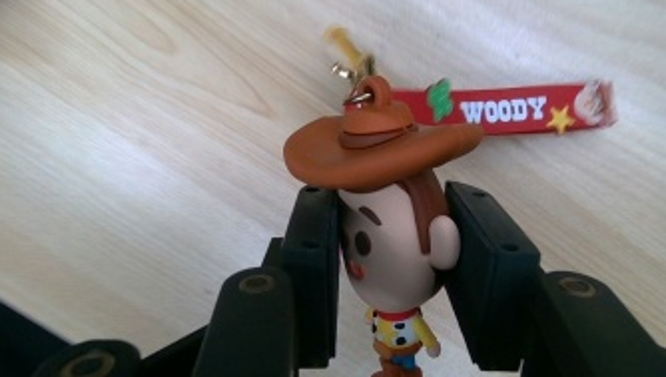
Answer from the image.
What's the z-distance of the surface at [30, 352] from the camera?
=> 19.9cm
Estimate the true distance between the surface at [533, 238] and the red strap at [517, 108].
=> 5.4cm
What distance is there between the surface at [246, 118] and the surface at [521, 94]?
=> 11.2cm
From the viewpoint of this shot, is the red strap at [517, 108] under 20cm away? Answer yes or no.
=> yes
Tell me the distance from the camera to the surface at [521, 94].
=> 16.9cm
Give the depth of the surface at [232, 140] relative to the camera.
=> 18.5cm
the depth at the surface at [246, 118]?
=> 18.4cm
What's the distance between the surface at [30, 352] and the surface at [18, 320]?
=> 1.5cm
